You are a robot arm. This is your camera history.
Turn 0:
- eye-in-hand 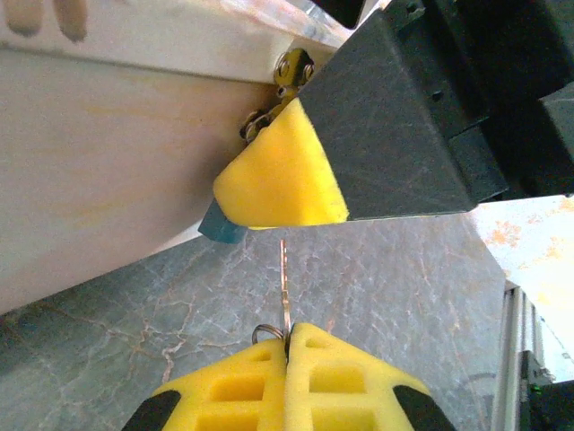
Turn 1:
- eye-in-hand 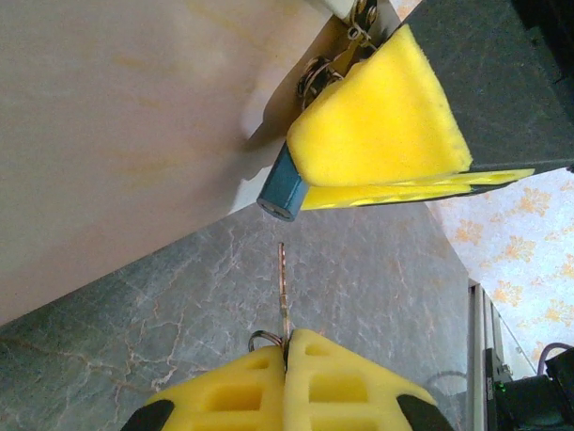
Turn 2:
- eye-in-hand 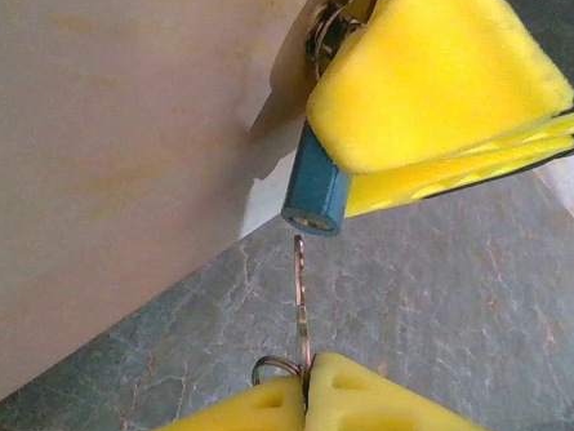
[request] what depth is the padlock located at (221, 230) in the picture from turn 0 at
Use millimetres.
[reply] About 109 mm
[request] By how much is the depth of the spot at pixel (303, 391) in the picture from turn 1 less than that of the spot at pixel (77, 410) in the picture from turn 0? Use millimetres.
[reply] 78 mm
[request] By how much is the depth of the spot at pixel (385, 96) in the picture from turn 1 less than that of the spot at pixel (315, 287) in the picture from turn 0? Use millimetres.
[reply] 195 mm
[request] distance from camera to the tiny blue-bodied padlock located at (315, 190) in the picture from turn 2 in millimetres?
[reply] About 90 mm
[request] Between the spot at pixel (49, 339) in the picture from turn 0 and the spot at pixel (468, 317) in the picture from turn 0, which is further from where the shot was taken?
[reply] The spot at pixel (468, 317) in the picture from turn 0
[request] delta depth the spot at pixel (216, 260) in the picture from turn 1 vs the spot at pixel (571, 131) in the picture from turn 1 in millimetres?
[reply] About 128 mm
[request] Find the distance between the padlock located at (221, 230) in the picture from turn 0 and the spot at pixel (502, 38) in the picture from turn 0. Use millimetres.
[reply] About 90 mm
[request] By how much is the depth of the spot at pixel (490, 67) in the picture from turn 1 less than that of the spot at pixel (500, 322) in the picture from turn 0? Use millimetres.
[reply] 431 mm
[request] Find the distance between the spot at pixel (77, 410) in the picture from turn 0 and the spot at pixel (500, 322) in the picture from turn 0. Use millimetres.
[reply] About 558 mm
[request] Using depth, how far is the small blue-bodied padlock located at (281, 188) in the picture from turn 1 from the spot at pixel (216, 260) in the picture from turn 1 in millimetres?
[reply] About 139 mm
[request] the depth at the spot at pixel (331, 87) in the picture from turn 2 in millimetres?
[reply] About 84 mm
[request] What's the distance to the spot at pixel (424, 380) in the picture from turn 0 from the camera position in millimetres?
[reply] About 310 mm
